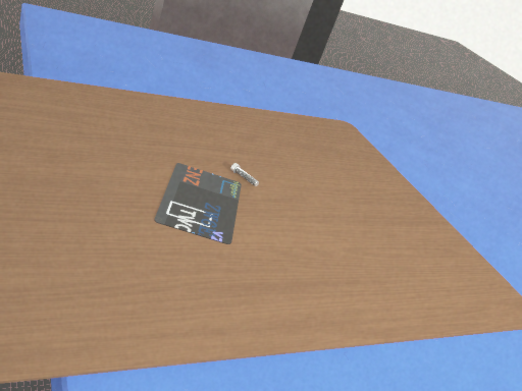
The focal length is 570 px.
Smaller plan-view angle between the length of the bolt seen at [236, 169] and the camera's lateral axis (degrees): 40
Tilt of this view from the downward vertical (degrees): 61
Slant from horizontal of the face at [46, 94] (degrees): 0
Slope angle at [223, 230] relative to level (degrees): 0
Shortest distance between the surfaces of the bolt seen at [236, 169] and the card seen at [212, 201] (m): 0.006
